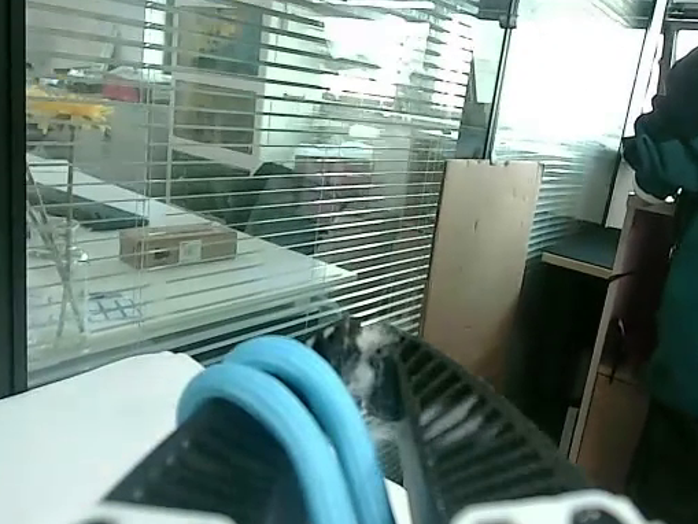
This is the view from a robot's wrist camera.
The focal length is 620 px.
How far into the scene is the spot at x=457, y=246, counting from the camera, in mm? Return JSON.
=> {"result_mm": 1403}
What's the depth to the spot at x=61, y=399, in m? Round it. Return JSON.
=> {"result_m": 0.69}
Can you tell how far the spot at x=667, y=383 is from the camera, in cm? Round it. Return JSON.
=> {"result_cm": 92}
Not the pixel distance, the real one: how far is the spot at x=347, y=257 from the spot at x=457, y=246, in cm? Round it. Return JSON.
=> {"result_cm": 37}
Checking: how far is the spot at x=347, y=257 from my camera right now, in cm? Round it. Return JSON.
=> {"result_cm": 113}
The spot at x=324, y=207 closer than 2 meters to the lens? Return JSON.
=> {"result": true}
